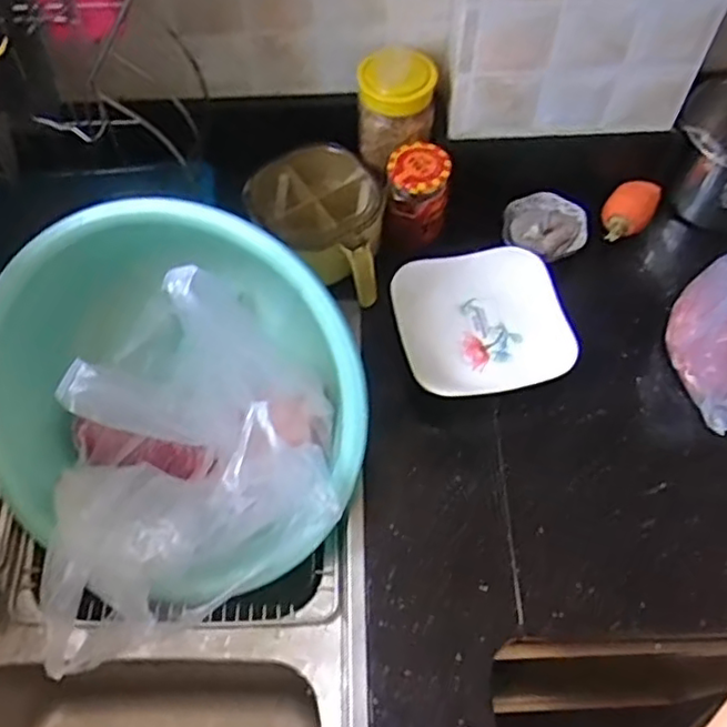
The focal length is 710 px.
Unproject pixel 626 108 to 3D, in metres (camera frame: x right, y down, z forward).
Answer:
(0.280, -0.272, 0.769)

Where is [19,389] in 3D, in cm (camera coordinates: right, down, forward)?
(-33.5, 2.5, 68.4)

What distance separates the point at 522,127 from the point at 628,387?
314 mm

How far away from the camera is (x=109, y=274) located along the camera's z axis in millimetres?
682

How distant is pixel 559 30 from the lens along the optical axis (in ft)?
2.235

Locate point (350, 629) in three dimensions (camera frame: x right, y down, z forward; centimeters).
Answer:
(-1.2, 24.4, 65.0)

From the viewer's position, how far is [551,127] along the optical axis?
2.631 ft

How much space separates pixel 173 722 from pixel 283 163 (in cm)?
64.5

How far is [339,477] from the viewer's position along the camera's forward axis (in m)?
0.659

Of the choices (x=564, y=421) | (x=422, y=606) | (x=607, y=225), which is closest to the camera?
(x=422, y=606)

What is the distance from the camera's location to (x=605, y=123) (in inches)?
31.18

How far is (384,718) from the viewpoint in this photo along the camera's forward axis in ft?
1.919

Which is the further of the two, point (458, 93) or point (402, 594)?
point (458, 93)

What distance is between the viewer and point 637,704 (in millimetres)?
1218

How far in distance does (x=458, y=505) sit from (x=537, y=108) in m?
0.434

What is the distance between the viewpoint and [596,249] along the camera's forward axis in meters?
0.810

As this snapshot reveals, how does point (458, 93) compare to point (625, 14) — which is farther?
point (458, 93)

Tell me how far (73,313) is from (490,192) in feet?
1.597

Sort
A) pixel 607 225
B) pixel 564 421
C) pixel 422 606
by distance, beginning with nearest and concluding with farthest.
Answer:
pixel 422 606, pixel 564 421, pixel 607 225

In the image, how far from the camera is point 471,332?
763 millimetres

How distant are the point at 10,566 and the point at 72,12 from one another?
503mm
